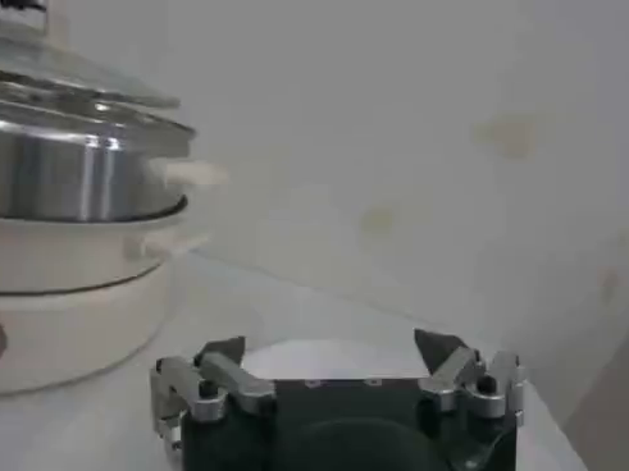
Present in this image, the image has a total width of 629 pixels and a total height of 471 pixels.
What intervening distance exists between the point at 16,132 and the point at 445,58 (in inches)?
21.05

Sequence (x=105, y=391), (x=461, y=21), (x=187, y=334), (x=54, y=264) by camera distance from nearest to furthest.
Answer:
(x=54, y=264) → (x=105, y=391) → (x=187, y=334) → (x=461, y=21)

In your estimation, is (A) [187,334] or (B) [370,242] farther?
(B) [370,242]

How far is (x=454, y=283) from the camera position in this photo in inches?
26.21

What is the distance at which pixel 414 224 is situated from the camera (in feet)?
2.143

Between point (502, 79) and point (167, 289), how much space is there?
1.725 ft

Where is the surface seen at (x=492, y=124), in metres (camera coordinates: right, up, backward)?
(0.258, 0.160, -0.605)

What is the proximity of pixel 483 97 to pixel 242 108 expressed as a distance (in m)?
0.361

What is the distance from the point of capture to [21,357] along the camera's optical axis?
1.002ft

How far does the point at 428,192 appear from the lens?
0.640 meters

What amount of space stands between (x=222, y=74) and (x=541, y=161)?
1.636 ft

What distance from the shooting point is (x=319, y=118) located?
63.9 cm

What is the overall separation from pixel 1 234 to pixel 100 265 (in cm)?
6.9

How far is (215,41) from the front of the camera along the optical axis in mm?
642

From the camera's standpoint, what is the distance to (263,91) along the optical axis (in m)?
0.646

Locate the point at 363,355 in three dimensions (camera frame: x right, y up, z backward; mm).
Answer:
(57, -140, -486)

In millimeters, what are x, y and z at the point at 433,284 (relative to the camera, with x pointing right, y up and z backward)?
(191, -79, -670)

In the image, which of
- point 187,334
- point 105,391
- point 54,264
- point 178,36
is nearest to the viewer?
point 54,264

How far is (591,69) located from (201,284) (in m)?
0.622

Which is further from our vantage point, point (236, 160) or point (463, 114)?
point (236, 160)

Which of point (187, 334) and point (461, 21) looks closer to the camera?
point (187, 334)

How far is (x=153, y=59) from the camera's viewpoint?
2.194ft

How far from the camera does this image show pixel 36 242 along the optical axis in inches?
11.23
